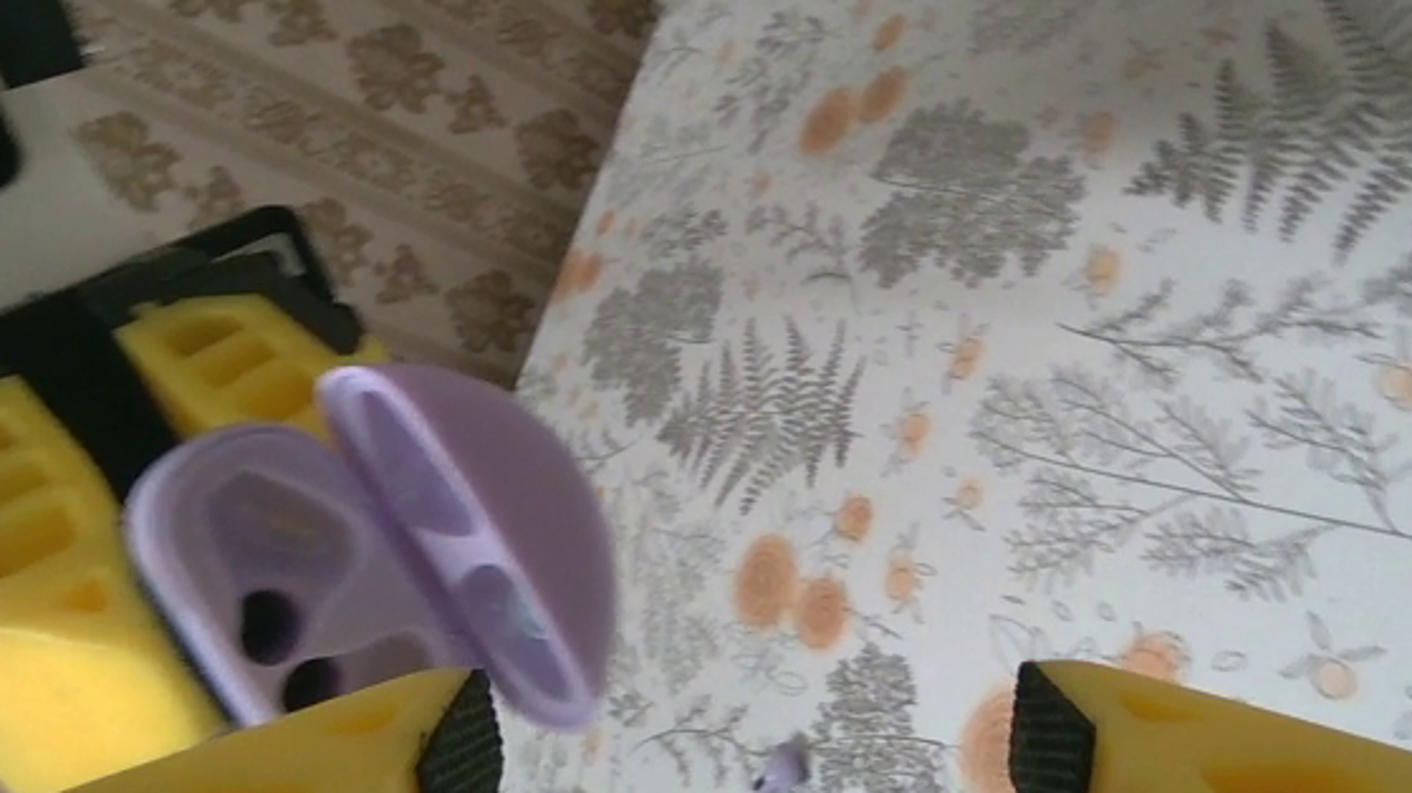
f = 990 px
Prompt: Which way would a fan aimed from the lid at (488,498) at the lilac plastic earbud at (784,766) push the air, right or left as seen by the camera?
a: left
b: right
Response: b

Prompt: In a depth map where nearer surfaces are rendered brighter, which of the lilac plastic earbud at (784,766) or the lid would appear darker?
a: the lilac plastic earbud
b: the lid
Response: a

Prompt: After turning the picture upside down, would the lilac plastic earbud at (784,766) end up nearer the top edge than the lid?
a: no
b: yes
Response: b

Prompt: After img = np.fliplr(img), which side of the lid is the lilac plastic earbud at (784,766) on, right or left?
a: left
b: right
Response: a

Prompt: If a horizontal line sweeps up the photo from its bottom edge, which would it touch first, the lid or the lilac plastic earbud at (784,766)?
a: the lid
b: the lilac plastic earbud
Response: b

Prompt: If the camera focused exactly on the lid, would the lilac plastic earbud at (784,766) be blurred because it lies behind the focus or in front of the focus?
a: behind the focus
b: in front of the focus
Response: a

